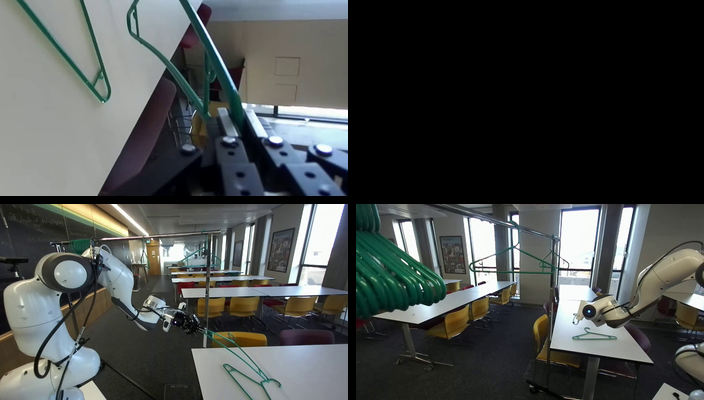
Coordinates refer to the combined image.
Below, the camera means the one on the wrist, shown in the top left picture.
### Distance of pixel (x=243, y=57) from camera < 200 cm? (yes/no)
No.

